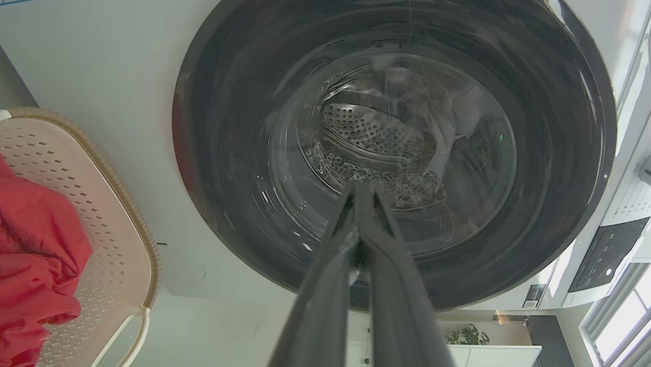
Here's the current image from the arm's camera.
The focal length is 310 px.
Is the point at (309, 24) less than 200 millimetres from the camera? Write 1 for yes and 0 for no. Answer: 0
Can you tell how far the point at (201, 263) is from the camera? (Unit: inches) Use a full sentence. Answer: Along the camera's viewing axis, the point at (201, 263) is 20.3 inches out.
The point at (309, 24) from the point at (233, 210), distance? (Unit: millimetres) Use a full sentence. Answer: The vector from the point at (309, 24) to the point at (233, 210) has a length of 237 millimetres.
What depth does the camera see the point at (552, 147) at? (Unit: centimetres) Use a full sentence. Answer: The camera is separated from the point at (552, 147) by 28.2 centimetres.
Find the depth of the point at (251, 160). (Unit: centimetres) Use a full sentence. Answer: The estimated depth of the point at (251, 160) from the camera is 37.7 centimetres.
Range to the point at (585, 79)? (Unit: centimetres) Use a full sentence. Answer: Measured from the camera, the point at (585, 79) is 25.7 centimetres away.
